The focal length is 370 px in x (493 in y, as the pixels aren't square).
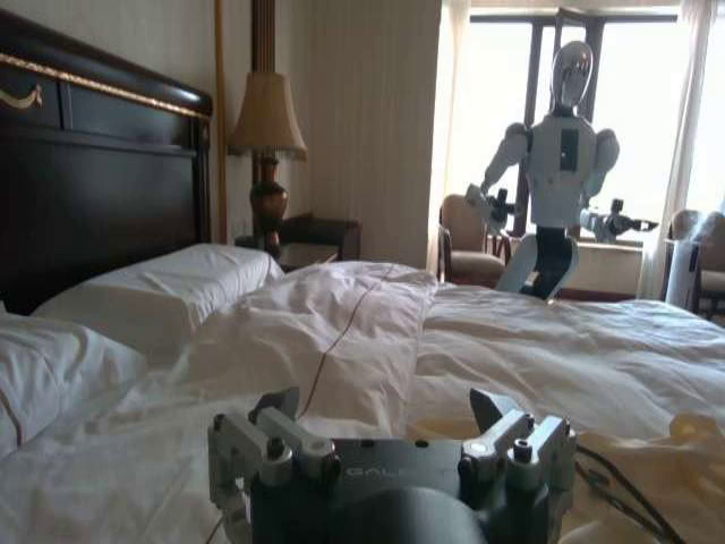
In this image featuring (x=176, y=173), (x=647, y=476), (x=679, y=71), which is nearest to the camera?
(x=647, y=476)

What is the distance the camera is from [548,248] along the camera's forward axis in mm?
1747

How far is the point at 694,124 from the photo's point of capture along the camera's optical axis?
376.7 cm

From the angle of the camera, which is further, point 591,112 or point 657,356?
point 591,112

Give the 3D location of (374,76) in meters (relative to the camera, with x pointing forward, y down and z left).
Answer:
(3.357, -1.364, -0.057)

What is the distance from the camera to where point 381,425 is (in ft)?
1.971

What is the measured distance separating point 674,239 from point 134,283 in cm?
421.3

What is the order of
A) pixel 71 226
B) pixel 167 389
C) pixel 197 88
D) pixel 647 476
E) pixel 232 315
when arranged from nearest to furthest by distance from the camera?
pixel 647 476 < pixel 167 389 < pixel 232 315 < pixel 71 226 < pixel 197 88

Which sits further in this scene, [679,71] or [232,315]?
[679,71]

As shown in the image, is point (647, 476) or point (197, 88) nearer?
point (647, 476)

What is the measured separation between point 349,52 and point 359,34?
0.486 ft

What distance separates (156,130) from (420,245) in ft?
7.660

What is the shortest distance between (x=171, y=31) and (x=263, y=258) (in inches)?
32.79

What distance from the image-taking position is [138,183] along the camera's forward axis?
4.560 feet

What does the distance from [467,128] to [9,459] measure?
4.351 m

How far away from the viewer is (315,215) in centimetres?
346.5

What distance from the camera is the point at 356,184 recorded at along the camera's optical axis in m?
3.424

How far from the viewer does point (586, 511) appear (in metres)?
0.511

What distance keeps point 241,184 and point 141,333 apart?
1.323 meters

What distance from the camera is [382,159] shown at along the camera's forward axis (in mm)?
3391

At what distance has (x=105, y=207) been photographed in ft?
4.118

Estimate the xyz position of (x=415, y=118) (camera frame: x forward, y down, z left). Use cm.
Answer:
(334.6, -107.2, -42.7)

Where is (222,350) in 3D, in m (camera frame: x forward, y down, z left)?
(0.783, 0.120, 0.310)
